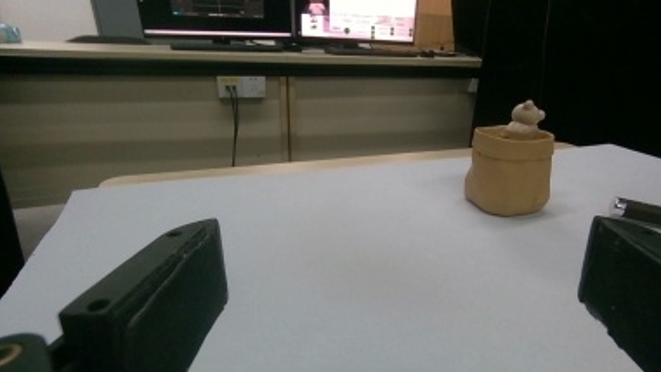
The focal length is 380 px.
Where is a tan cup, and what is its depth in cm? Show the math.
Pixel: (509, 176)
Edge pixels: (471, 168), (549, 174)
Size in pixels = √((549 − 471)² + (174 − 168)²) = 78 px
Physical size ≈ 7.4 cm
Depth = focal length × physical size / size in pixels = 380 × 7.4 / 78 = 36.1 cm
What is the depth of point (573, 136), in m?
1.264
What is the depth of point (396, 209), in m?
0.379
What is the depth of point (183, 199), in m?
0.378
